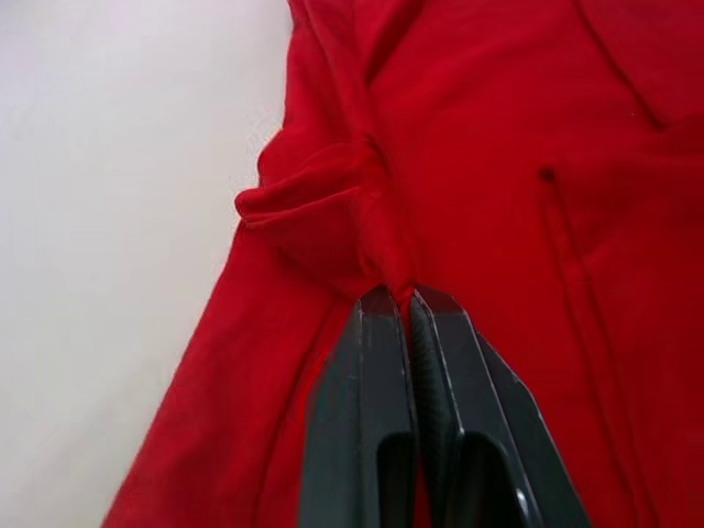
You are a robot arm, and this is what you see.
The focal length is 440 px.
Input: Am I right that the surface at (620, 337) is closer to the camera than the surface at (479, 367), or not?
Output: no
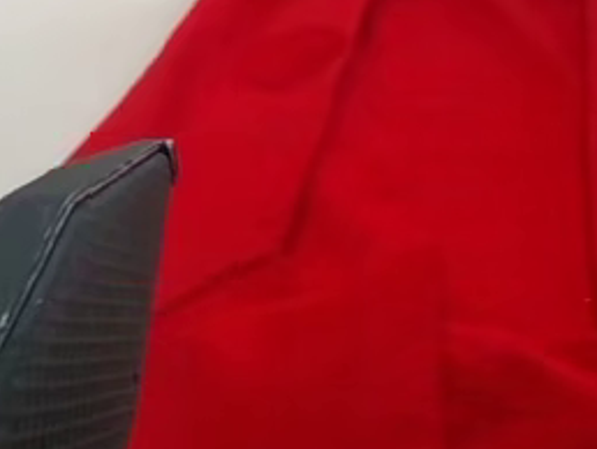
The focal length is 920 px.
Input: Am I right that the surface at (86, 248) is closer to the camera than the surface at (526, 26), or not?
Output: yes
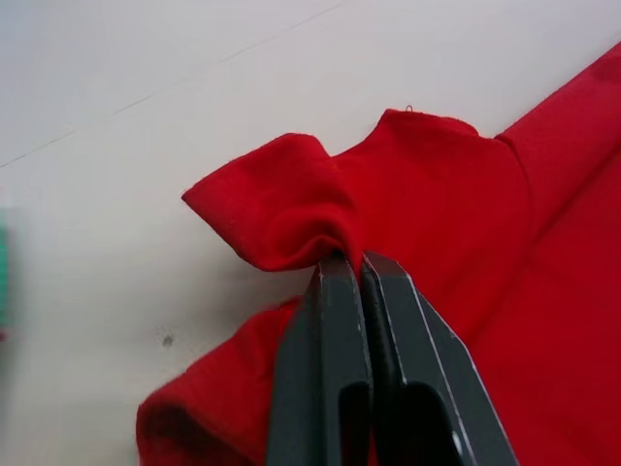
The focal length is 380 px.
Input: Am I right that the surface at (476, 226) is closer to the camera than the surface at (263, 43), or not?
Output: yes
